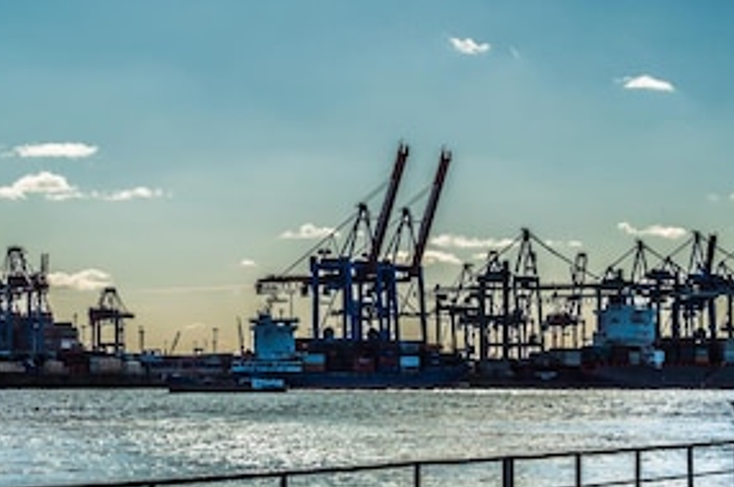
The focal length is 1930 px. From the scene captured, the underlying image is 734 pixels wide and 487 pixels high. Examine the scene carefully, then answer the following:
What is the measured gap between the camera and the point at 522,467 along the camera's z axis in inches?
3006

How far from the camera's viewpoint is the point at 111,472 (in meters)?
72.1

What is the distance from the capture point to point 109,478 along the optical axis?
67.5m

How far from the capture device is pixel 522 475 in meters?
72.5

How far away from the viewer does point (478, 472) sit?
72.4 metres

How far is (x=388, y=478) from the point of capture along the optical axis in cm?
6956

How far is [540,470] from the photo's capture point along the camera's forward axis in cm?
7548
